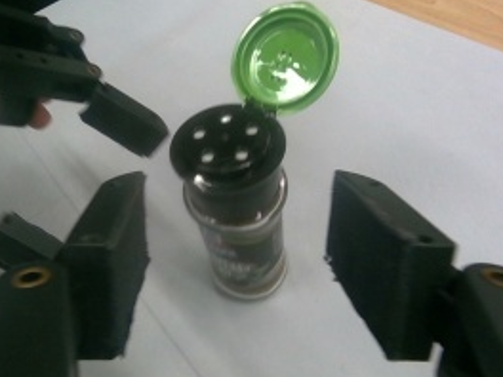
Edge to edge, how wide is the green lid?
About 3.7 cm.
